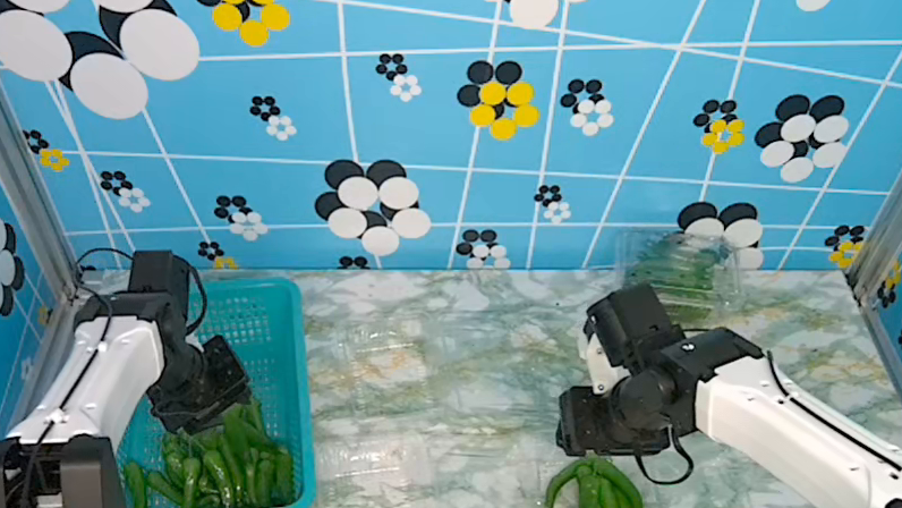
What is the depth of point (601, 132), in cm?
109.1
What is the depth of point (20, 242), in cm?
114.6
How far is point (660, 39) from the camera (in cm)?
98.8
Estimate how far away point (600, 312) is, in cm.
76.4
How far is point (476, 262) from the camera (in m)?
1.261
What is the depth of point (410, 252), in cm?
124.4
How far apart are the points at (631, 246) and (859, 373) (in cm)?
34.8
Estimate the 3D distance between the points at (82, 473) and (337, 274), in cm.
75.0
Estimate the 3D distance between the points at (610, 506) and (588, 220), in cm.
43.7
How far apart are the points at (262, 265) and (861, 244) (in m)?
0.882
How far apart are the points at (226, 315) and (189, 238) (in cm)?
12.7
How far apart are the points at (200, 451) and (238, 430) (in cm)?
5.5
